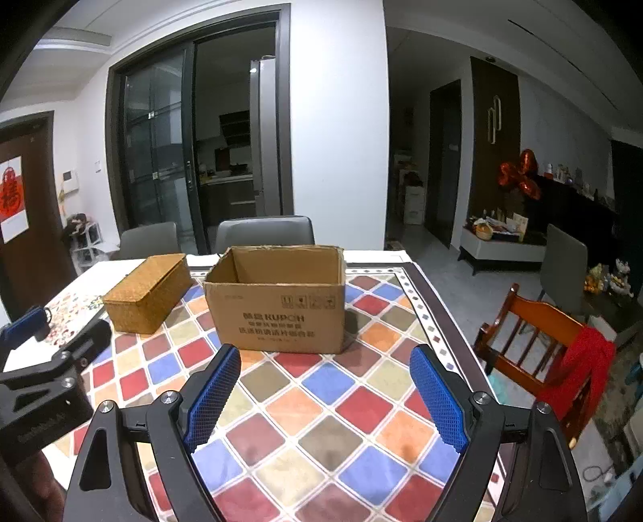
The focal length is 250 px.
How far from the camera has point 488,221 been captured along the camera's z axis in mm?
2000

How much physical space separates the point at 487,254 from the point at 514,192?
0.83 meters

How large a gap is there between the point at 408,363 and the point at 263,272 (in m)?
0.34

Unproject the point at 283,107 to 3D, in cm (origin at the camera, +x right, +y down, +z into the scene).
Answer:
(-24.5, -100.6, 121.0)

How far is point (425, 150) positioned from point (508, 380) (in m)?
3.25

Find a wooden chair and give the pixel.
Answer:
(541, 316)

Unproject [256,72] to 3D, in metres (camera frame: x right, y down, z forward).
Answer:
(-0.488, -1.455, 1.268)

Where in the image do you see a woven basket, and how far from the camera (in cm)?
[147, 295], 44.6 cm

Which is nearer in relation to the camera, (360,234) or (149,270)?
(149,270)

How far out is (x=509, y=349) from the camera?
4.230 feet

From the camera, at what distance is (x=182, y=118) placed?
1255 mm

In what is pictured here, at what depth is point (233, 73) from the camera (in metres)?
2.39

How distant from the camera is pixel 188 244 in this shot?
1773 millimetres

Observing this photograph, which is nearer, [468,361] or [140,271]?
[468,361]

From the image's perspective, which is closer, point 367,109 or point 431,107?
point 367,109

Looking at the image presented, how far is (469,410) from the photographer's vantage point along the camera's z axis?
6.6cm

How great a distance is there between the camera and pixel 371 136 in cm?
130.2

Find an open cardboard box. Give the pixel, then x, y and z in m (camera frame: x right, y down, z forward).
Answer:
(277, 317), at (-0.076, 0.066, 0.389)

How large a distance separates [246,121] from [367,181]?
2.67 meters

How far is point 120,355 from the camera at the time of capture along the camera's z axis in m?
0.39

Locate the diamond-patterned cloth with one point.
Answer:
(334, 402)
